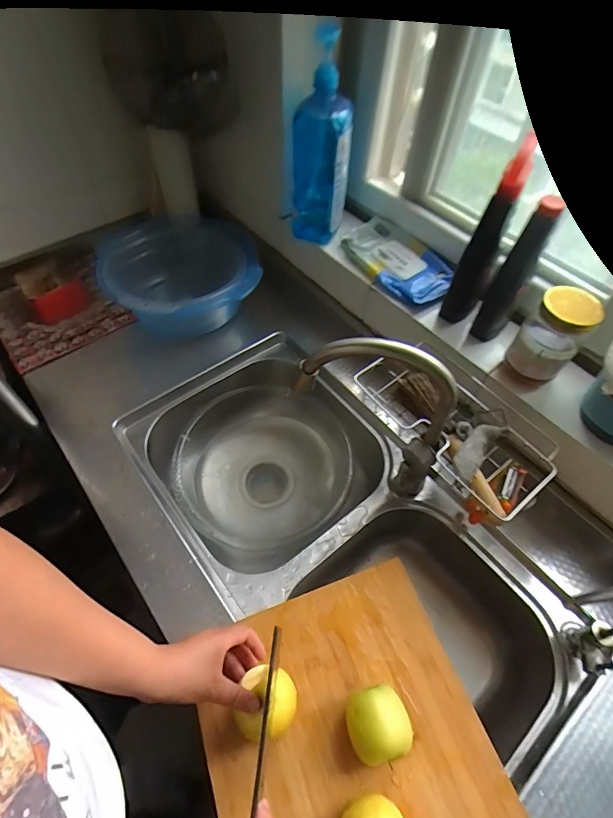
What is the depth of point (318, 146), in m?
0.658
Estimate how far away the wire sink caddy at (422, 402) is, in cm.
57.7
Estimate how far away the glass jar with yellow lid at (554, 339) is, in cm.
54.7
